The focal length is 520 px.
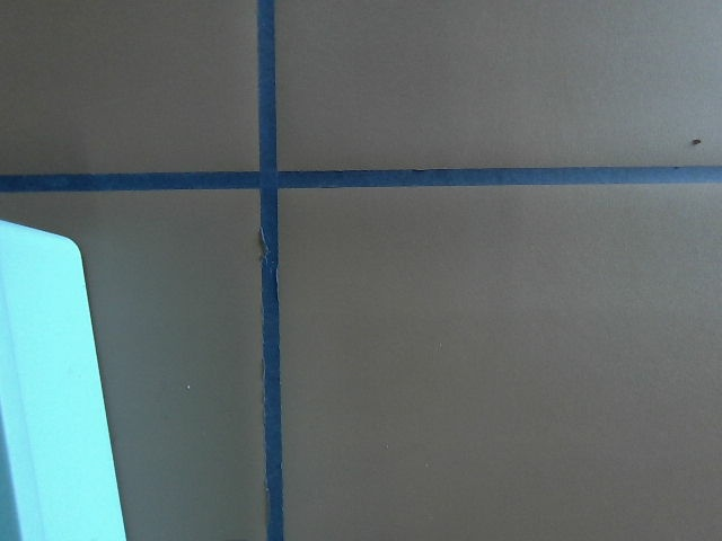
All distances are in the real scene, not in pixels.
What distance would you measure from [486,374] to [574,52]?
19.8cm

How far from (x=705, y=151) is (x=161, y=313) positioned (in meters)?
0.338

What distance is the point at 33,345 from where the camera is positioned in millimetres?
223

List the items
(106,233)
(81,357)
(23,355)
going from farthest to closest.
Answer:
(106,233), (81,357), (23,355)

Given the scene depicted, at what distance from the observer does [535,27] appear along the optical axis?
307 mm

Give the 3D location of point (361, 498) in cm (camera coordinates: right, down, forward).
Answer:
(-0.1, 13.7, 31.1)

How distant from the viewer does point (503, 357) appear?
0.312m

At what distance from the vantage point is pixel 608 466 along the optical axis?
12.46 inches

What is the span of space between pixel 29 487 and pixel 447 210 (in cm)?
24.2

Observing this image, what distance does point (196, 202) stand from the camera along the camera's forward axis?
11.90 inches

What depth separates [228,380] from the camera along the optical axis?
30.6 cm

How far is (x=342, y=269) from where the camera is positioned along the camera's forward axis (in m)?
0.307

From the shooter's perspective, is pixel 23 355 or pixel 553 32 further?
pixel 553 32

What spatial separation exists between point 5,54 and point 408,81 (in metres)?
0.232

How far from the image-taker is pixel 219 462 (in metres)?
0.307

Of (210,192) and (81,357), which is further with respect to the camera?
(210,192)

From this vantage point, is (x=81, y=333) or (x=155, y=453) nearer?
(x=81, y=333)

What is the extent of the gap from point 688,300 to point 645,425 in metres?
0.080

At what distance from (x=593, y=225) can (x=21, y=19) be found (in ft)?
1.158

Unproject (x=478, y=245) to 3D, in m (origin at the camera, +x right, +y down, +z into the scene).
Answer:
(0.069, -0.014, 0.309)

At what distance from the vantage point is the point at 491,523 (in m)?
0.315

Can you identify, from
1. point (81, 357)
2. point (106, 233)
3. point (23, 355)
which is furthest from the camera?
point (106, 233)

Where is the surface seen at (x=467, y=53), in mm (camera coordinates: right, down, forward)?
(62, -126, 306)
